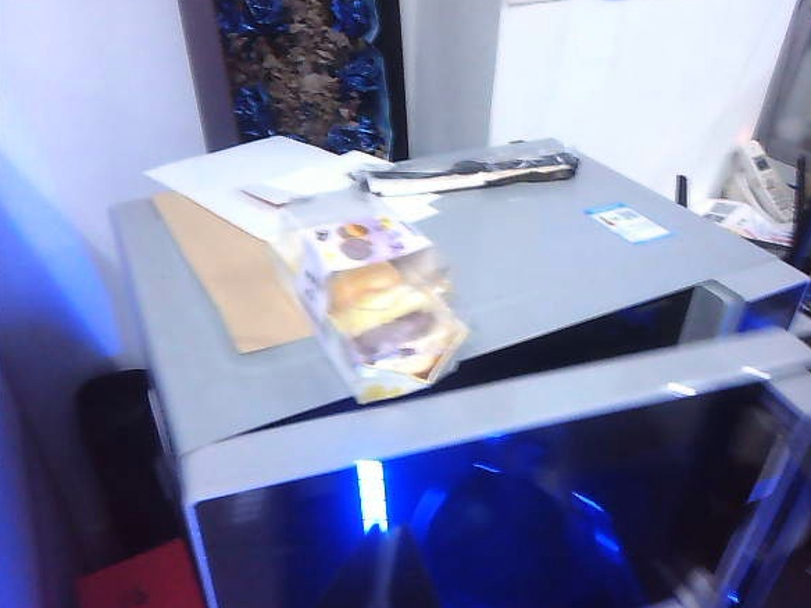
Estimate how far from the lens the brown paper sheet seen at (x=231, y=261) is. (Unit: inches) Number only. 17.0
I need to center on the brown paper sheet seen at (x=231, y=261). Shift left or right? left
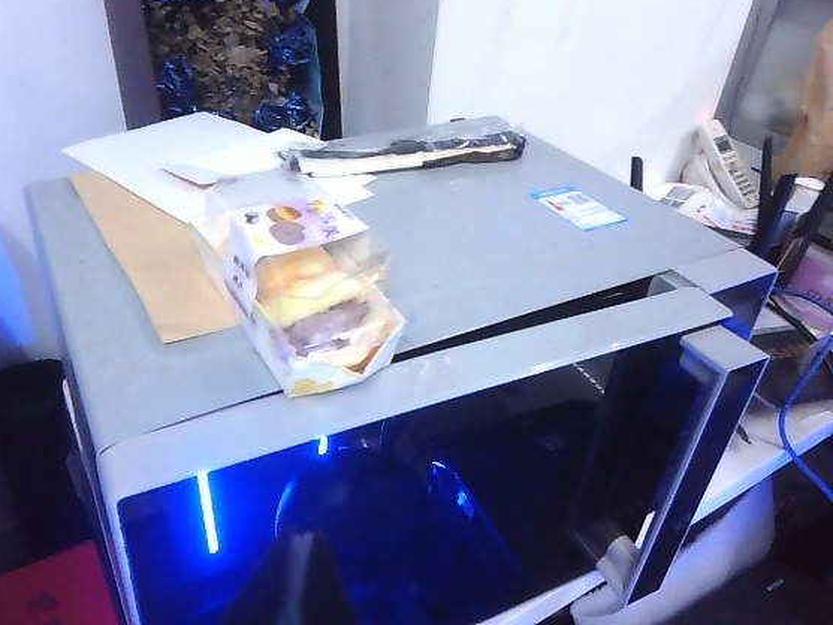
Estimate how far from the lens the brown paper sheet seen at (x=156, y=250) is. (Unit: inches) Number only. 17.1
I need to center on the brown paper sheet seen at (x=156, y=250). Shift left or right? left
